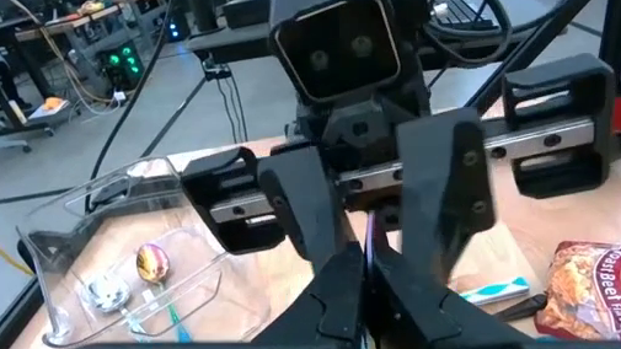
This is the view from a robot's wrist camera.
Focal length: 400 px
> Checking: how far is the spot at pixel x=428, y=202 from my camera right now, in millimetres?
139 mm
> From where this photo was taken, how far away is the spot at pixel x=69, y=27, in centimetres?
399.1 cm
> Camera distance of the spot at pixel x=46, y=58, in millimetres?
3943 mm
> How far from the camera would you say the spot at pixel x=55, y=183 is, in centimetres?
282.8 cm
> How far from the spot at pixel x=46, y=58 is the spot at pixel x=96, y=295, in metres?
4.392 m
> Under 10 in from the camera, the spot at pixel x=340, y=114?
Yes
